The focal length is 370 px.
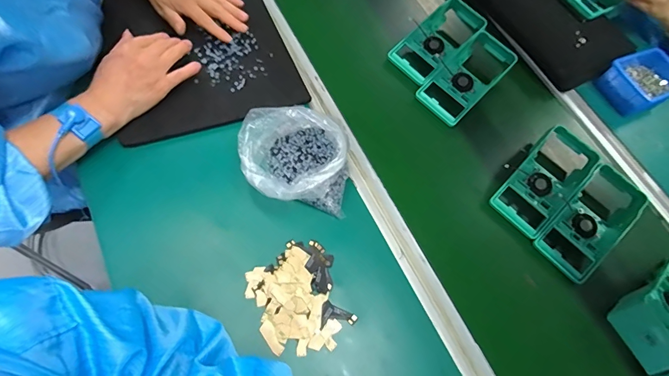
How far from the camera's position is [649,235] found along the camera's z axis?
565 millimetres

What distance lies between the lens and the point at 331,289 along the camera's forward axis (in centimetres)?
42.7

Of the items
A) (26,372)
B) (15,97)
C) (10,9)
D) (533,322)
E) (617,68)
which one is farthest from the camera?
(617,68)

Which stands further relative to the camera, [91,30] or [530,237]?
[530,237]

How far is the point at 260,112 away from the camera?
0.437 metres

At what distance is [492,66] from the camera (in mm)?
650

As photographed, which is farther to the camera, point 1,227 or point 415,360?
point 415,360

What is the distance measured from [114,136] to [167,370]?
0.282 m

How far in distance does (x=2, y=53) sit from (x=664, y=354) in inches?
29.63

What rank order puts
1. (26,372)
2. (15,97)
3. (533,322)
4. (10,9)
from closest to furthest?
1. (26,372)
2. (10,9)
3. (15,97)
4. (533,322)

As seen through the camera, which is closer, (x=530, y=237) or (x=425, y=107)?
(x=530, y=237)

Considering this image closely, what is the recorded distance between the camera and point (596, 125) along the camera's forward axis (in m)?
0.654

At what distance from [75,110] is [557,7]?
853mm

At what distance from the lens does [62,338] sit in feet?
0.839

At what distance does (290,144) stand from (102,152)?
0.735ft

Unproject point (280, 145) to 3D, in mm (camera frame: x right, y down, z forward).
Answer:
(-72, -57, 489)

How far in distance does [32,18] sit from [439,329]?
523 millimetres

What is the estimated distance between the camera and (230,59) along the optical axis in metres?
0.532

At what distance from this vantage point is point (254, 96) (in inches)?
20.20

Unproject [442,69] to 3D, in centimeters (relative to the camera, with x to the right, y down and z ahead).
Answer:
(17.3, -19.0, 59.5)

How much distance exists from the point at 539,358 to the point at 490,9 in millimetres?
639

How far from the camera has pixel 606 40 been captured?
0.698 m

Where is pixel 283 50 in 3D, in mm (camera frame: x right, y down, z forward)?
(-77, -210, 565)
